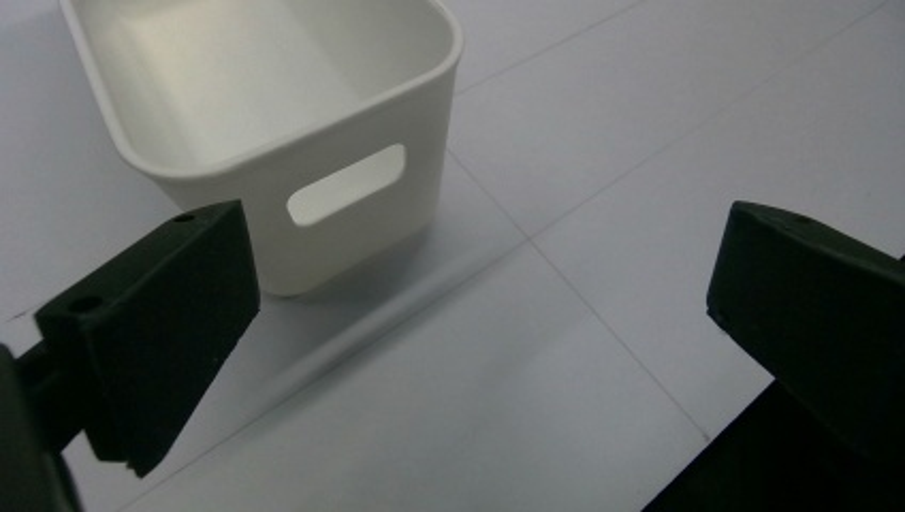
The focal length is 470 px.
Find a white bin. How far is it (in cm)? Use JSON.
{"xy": [274, 101], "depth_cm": 24.4}
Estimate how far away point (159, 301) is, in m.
0.064
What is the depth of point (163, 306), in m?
0.064
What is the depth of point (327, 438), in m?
0.172
